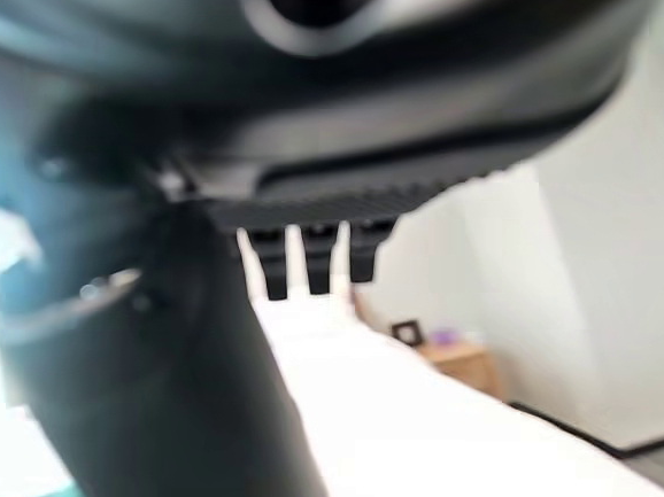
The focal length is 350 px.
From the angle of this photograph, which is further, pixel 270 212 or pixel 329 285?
pixel 329 285

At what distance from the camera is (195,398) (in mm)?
62

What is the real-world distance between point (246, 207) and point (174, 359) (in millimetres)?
33

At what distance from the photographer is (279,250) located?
11.7cm

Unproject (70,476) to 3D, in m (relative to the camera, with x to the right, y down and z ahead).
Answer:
(-0.053, 0.046, 0.067)

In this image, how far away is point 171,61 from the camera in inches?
1.77

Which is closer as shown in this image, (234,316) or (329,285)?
(234,316)

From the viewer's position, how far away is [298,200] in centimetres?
7.0

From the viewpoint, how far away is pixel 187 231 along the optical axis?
60 millimetres

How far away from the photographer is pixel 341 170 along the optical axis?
2.40 inches

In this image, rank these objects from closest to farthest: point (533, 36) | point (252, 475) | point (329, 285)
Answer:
point (533, 36), point (252, 475), point (329, 285)

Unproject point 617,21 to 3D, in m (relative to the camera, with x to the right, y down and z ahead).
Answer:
(0.036, -0.029, 0.045)

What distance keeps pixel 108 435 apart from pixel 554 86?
0.311ft

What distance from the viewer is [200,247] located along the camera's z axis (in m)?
0.06

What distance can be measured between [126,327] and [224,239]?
0.02 metres

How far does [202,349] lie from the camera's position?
6.2 cm

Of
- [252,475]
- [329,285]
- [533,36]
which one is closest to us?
[533,36]

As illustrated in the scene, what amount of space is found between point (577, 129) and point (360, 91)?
1.53 inches

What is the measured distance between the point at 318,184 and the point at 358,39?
24 mm

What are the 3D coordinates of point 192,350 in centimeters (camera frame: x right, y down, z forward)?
(-2.5, 1.8, 6.1)

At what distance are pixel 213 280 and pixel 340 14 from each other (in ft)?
0.15

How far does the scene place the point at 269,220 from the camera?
7.9 cm

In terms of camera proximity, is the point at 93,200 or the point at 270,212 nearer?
the point at 93,200
